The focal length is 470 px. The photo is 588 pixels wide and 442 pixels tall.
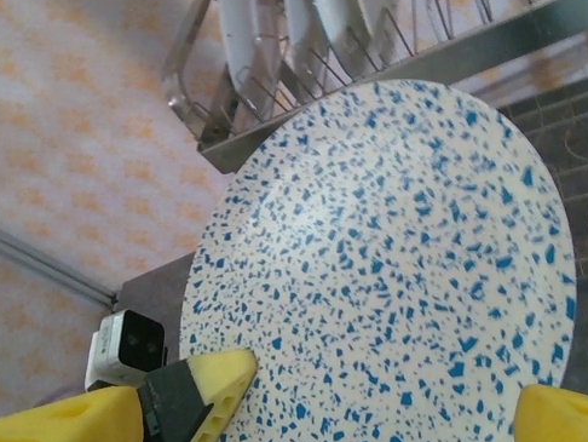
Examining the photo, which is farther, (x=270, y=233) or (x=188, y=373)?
(x=270, y=233)

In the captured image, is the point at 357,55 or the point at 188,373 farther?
the point at 357,55

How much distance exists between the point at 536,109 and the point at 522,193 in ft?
1.660

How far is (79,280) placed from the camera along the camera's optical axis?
1062 millimetres

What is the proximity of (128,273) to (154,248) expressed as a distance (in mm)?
116

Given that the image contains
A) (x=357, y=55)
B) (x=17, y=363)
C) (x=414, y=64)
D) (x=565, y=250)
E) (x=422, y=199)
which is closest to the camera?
(x=565, y=250)

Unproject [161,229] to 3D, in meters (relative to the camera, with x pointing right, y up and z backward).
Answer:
(-0.259, -0.017, -0.949)

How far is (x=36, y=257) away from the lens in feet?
3.288

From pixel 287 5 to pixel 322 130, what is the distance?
0.099 metres

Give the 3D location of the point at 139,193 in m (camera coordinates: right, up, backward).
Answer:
(-0.277, 0.050, -0.874)

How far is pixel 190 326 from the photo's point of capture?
33.0 cm

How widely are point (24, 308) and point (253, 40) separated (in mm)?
825

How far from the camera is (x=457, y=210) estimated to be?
22.6 cm

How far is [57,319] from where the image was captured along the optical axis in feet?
3.311

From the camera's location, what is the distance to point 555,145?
579 millimetres

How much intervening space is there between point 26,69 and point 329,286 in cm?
62.1

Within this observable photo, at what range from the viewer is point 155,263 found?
1035 millimetres

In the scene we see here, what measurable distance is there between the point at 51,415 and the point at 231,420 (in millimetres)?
222

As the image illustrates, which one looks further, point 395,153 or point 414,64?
point 414,64

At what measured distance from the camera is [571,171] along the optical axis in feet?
1.796

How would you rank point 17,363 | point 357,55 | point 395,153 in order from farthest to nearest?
point 17,363 > point 357,55 > point 395,153

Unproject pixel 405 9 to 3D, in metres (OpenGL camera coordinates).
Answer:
(0.144, 0.271, -0.600)

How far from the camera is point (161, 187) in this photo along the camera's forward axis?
859 mm
